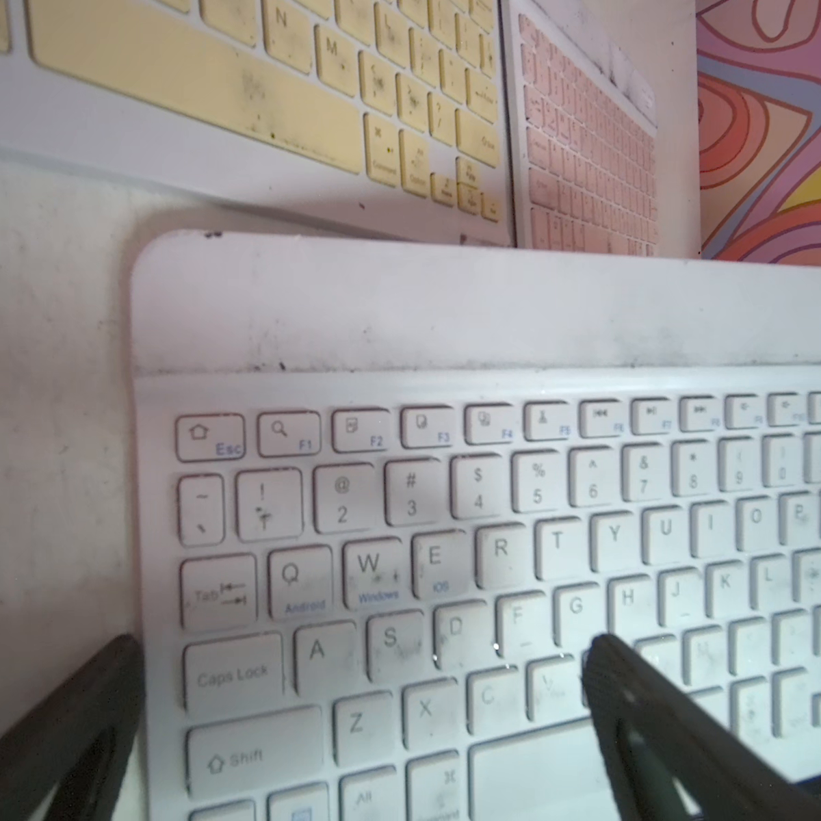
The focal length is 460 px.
- What is the forward (approach-axis) distance from the jaw tips to the yellow keypad near (380,132)? Measure in centimeters. Roughly is fine. Spell it out.
- Ten centimetres.
- Am I supposed to move up or down in my camera frame to point at the yellow keypad near (380,132)?
- Up.
- What lateral and vertical jog brings the TCP onto the line toward the white keyboard near (402,531)? Measure in centimeters. Roughly is fine. Spell it out.
- One centimetre to the right / one centimetre up.
- Would moving the gripper 6 centimetres in its pointing direction leave it still before the white keyboard near (402,531)?
- No.
